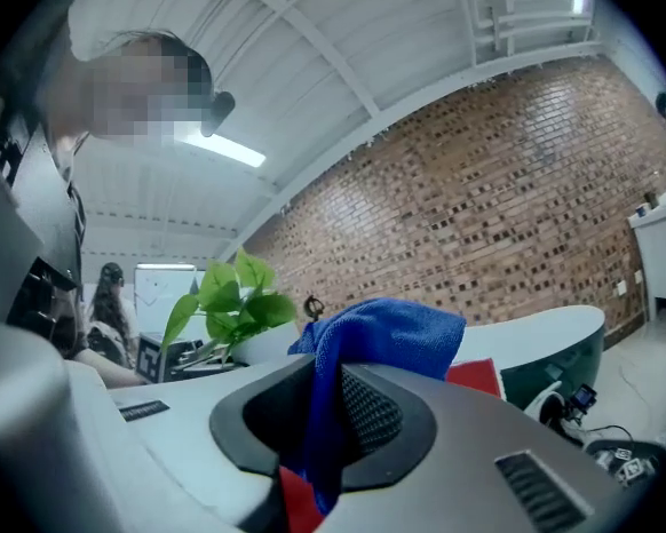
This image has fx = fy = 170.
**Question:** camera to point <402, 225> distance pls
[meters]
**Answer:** 1.458 m

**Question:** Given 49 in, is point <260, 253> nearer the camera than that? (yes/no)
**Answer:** No

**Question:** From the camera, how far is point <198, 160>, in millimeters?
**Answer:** 1651 mm

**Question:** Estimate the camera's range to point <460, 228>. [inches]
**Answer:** 46.5 in

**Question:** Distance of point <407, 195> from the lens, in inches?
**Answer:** 56.2 in

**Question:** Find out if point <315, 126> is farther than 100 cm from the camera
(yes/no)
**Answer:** Yes

